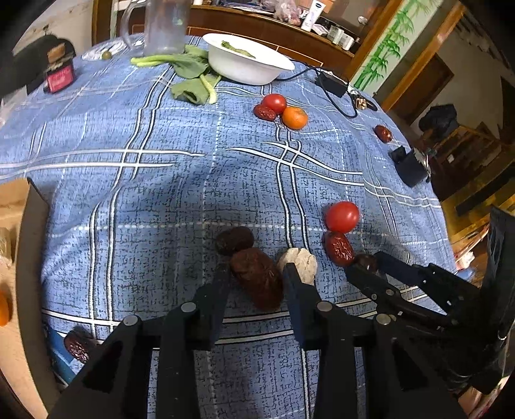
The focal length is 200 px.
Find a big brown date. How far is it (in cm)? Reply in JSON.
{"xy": [256, 272], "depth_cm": 11.2}
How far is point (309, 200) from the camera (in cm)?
18.7
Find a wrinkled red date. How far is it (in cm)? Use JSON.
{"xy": [338, 249], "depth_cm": 15.2}
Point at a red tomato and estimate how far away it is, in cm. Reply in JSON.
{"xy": [342, 217], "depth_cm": 15.9}
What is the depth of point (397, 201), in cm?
24.2
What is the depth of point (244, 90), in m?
0.244
